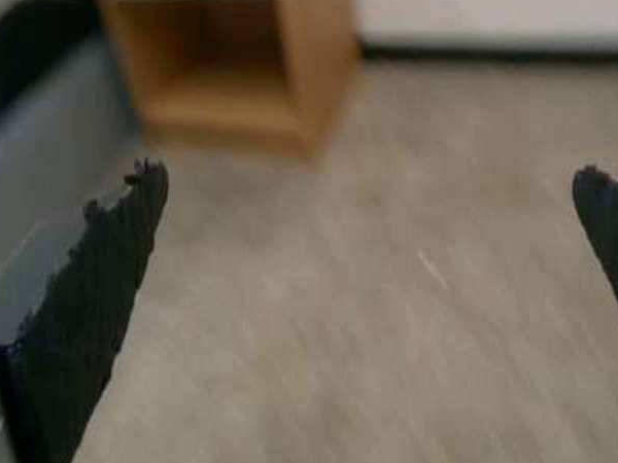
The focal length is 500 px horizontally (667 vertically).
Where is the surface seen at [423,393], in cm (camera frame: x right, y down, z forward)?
(14.6, 15.2, 63.6)

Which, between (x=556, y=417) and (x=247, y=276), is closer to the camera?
(x=556, y=417)

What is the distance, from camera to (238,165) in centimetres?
102.6

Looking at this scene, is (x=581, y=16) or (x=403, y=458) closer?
(x=403, y=458)

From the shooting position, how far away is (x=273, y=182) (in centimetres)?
97.0

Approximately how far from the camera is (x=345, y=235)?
0.840 metres

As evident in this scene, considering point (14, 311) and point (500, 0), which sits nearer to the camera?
point (14, 311)

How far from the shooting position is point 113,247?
0.097 m

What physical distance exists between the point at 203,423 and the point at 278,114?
47.9 cm

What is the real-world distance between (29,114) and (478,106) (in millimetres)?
853

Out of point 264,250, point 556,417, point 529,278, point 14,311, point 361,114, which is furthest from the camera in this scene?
point 361,114

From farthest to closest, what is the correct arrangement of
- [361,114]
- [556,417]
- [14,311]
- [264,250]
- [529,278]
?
[361,114] → [264,250] → [529,278] → [556,417] → [14,311]

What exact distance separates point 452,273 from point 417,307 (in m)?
0.072

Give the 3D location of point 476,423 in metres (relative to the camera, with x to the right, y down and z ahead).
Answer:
(0.200, 0.171, 0.599)

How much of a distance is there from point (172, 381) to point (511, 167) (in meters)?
0.614

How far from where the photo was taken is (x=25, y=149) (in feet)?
2.984

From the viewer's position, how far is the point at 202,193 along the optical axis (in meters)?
0.989

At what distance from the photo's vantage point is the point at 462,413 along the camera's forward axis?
0.611m

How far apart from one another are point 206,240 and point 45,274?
0.827 m

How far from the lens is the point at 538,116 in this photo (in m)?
0.939

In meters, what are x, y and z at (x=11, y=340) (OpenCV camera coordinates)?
(-0.041, 0.011, 0.073)

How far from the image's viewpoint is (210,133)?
41.05 inches

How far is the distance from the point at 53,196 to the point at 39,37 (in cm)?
22.3
